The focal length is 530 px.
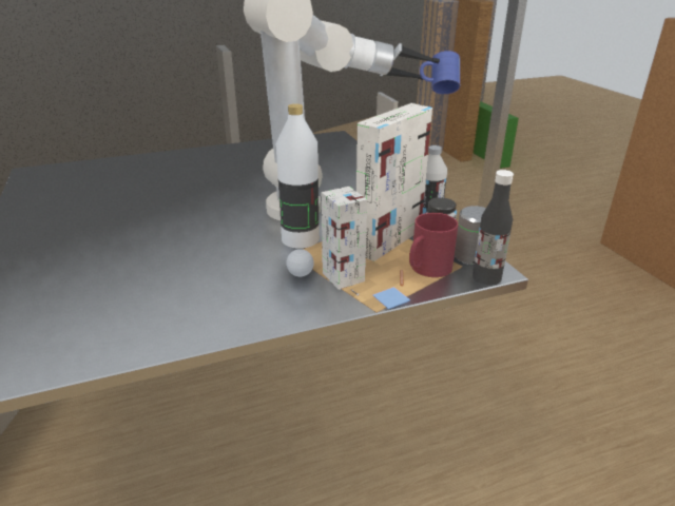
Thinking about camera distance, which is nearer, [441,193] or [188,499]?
[441,193]

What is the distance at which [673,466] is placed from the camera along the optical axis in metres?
1.700

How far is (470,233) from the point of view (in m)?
1.107

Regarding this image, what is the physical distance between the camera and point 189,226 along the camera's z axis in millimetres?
1303

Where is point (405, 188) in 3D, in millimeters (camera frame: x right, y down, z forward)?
(148, -141, 1154)

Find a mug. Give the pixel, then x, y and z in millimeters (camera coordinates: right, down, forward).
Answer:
(444, 72), at (279, -471, 1383)

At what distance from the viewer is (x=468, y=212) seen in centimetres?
112.1

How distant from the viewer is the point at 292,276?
1.108 metres

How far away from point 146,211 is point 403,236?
2.191ft

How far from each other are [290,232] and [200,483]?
941 millimetres

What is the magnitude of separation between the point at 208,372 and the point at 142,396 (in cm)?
24.9

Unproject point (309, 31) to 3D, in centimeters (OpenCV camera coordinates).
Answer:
(-6.2, -49.4, 118.3)

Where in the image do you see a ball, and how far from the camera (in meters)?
(300, 263), 1.073 meters

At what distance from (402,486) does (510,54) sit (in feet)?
5.923

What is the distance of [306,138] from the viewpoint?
1.094m

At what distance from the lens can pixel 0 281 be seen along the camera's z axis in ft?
3.576

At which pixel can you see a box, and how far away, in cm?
[392, 174], 109.6 cm

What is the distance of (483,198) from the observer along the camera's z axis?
2688 mm

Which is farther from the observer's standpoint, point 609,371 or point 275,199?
point 609,371

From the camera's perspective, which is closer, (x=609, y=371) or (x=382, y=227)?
(x=382, y=227)
